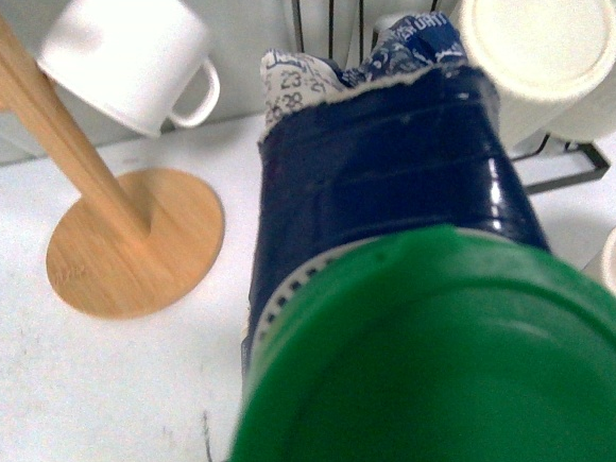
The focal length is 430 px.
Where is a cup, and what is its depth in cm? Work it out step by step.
Pixel: (125, 46)
Edges: (101, 109), (181, 2)
Apparent size = sqrt((181 - 101)^2 + (109 - 2)^2) = 134 px
Actual size: about 6.5 cm
Distance = focal length * actual size / apparent size = 430 * 6.5 / 134 = 20.9 cm
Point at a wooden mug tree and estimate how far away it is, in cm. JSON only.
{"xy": [137, 242], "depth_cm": 30.3}
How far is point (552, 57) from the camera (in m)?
0.187
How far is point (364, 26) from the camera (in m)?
0.303
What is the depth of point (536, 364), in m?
0.074
